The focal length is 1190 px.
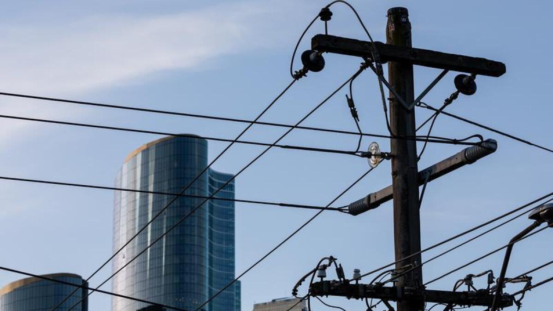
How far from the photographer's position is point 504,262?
16.3 m

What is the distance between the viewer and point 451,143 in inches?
747

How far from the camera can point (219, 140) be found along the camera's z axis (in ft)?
64.2

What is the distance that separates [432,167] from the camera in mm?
18891

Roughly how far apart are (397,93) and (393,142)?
784mm

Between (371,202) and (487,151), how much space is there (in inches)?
82.8

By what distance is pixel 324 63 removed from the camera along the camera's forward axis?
1844 cm

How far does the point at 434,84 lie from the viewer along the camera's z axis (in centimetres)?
1895

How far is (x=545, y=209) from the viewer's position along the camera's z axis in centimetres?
1575

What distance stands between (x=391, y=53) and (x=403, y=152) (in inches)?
61.7

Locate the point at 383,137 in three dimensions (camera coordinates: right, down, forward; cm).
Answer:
(171, -29, 1909)

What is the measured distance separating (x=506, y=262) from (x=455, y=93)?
387 centimetres

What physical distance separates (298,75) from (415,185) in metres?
2.60

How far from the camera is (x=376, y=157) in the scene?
62.5 feet

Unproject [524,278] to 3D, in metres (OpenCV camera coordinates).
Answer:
(3.91, 1.94, 18.78)

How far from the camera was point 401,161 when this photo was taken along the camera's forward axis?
18766 millimetres

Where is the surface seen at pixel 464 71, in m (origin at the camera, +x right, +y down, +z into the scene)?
(3.03, -1.36, 19.28)

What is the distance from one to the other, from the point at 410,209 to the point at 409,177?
535 millimetres
